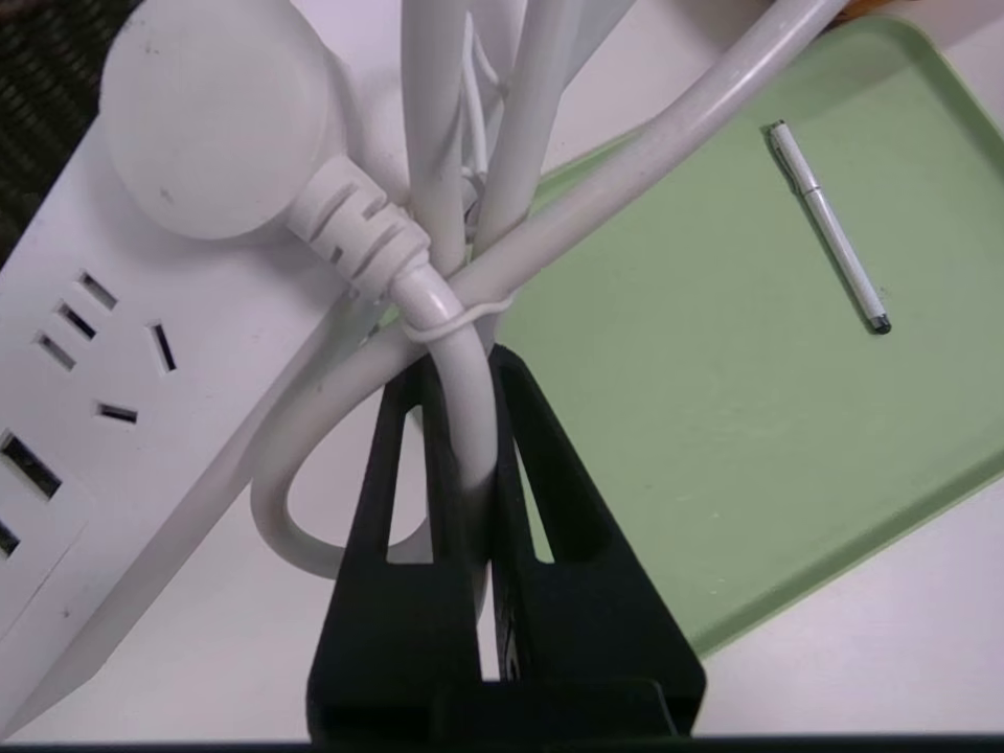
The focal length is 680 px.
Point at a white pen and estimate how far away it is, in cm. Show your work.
Position in the image: (795, 165)
Opposite edges: (773, 125), (884, 332)
Apparent size = √((884 - 773)² + (332 - 125)²) = 235 px
Real size ≈ 13.7 cm
Depth = focal length · real size / apparent size = 680 · 13.7 / 235 = 39.6 cm
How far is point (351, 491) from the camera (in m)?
0.37
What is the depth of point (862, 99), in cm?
41.0
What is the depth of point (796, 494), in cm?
36.5
